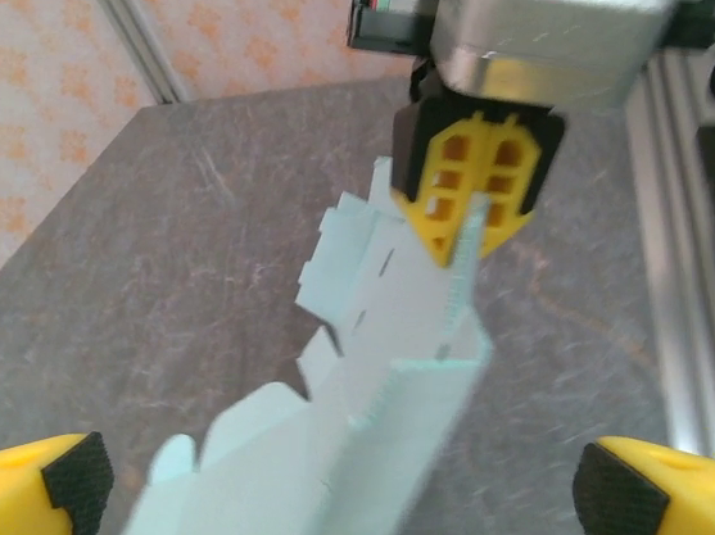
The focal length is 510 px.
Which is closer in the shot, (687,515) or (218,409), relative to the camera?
(687,515)

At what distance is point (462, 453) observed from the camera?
32.6cm

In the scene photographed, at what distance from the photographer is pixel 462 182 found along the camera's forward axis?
0.186m

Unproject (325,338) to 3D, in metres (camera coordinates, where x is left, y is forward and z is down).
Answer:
(0.026, 0.403, 0.056)

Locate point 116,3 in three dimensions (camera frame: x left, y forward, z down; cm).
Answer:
(36.2, 73.9, -39.6)

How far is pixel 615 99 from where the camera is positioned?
0.115 m

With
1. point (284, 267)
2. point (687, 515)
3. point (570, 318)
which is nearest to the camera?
point (687, 515)

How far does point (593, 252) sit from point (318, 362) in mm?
234

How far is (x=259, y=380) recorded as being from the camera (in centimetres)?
40.2

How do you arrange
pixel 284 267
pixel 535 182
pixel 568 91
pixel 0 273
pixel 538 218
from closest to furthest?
pixel 568 91 → pixel 535 182 → pixel 538 218 → pixel 284 267 → pixel 0 273

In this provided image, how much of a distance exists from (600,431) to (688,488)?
0.276 metres

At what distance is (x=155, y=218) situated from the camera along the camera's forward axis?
0.595 metres

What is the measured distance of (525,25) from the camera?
104 mm

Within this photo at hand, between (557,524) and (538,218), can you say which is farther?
(538,218)

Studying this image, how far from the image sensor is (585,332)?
363 millimetres

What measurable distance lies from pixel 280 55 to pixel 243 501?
0.646 meters

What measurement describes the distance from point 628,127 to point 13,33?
72.8 cm

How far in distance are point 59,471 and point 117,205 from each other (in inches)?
24.82

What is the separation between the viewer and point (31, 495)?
0.070 m

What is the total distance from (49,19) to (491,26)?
2.543 feet

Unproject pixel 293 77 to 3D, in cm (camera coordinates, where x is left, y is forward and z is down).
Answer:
(10.1, 78.6, -29.7)

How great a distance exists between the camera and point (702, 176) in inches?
16.97

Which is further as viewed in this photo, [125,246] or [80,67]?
[80,67]
